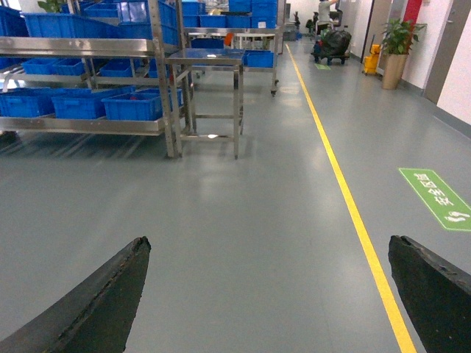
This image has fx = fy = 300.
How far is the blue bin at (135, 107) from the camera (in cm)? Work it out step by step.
True size ~ 39.0 cm
Edge pixels: (105, 107), (160, 107)
Size in the image = 160 - 105 = 55 px
Distance = focal length * true size / size in the image = 300 * 39.0 / 55 = 212.7 cm
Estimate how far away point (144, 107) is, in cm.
211.5
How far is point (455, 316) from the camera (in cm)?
7.4
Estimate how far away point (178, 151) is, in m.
2.457
